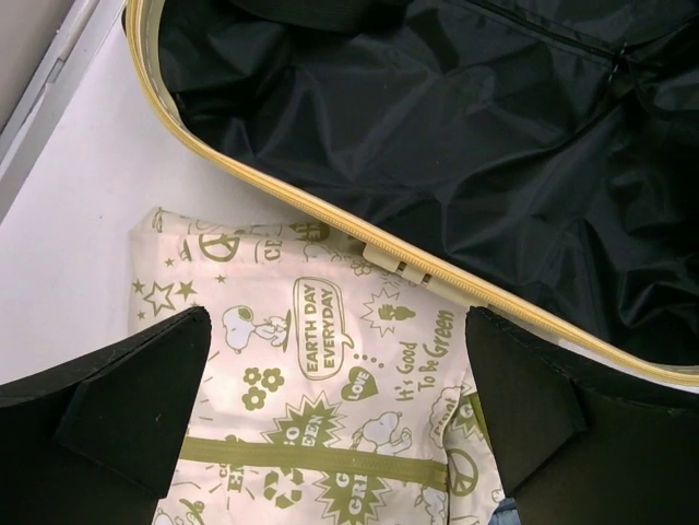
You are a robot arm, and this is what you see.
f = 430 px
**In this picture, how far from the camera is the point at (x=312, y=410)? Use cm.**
The point at (x=312, y=410) sits about 31.5 cm away.

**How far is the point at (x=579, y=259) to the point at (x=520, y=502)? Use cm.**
Best guess: 23.5 cm.

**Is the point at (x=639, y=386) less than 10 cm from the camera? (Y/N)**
Y.

